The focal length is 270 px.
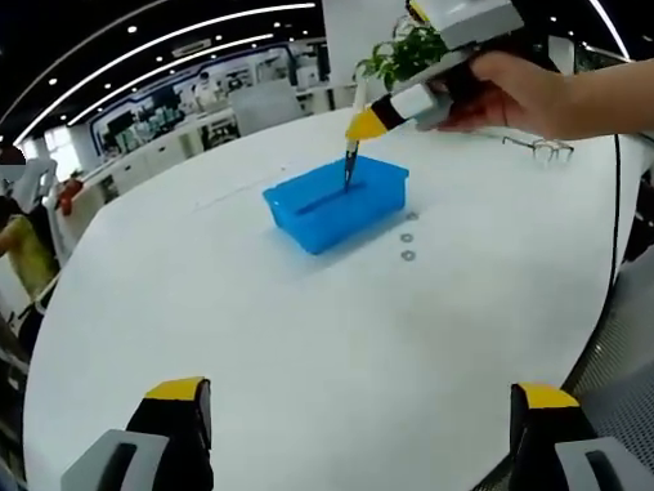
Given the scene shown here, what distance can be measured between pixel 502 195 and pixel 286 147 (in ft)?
1.859

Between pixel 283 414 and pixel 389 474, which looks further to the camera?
pixel 283 414

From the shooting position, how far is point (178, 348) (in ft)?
0.784

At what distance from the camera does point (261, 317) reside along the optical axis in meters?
0.255

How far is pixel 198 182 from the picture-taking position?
648 millimetres

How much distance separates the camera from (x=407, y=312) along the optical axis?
0.741 ft

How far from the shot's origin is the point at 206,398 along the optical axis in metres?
0.092

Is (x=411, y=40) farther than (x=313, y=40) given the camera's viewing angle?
No

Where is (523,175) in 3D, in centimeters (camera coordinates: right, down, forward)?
(35.1, -13.1, 38.7)

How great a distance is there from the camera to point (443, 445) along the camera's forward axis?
0.429ft

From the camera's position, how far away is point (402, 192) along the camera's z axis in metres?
0.349

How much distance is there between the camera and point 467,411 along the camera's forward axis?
0.473 feet

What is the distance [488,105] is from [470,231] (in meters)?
0.165

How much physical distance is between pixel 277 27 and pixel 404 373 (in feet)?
19.791

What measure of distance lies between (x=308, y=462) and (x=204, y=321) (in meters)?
0.181

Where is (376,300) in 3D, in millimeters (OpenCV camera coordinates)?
(45, 51, 244)

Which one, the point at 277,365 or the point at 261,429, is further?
the point at 277,365
